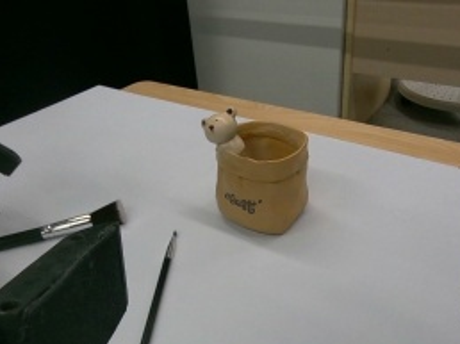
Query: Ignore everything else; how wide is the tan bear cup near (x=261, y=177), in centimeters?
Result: roughly 7.4 cm
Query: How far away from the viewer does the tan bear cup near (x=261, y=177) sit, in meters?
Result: The depth is 0.306 m.
